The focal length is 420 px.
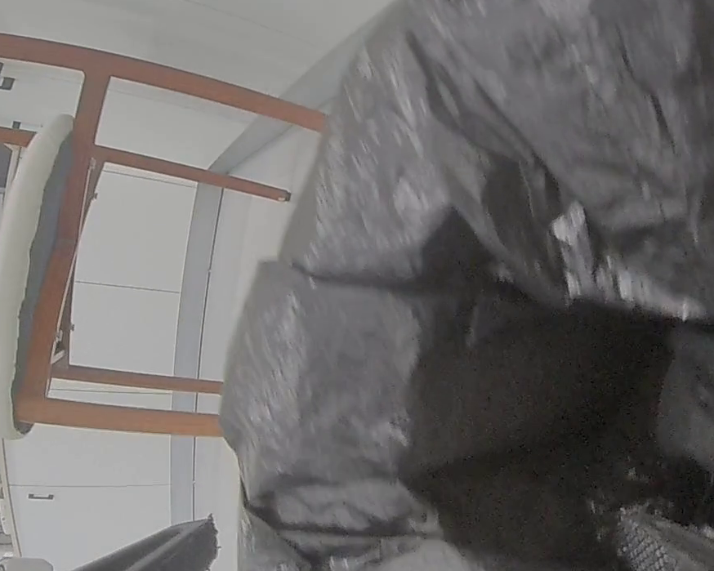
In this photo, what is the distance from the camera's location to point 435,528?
8.5cm

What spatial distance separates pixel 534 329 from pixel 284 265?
60mm

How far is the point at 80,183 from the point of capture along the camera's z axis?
465 mm

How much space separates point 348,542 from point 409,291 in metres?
0.062

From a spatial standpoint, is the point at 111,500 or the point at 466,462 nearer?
the point at 466,462

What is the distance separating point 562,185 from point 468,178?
0.018 meters

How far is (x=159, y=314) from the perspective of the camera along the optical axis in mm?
1537

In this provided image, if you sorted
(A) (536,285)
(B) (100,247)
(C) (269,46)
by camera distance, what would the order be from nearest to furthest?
1. (A) (536,285)
2. (C) (269,46)
3. (B) (100,247)

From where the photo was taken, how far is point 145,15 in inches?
17.39

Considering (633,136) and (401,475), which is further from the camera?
(401,475)

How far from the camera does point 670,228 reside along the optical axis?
0.199ft

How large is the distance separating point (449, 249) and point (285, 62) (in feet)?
1.854

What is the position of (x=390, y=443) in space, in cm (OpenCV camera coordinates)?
(0.7, 3.5, 8.8)

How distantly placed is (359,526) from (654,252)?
8.7 centimetres

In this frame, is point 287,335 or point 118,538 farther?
point 118,538

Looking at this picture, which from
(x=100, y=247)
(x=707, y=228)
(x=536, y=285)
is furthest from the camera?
(x=100, y=247)

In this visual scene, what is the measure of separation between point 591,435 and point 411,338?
0.062m

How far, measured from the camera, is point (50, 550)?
1.346 meters

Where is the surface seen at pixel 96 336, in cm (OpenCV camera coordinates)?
(-96.0, 17.3, 143.1)

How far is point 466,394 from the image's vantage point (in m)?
0.089

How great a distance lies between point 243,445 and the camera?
0.344ft

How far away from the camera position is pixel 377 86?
80 millimetres

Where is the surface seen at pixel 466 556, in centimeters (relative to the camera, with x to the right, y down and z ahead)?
(2.3, 6.0, 8.1)
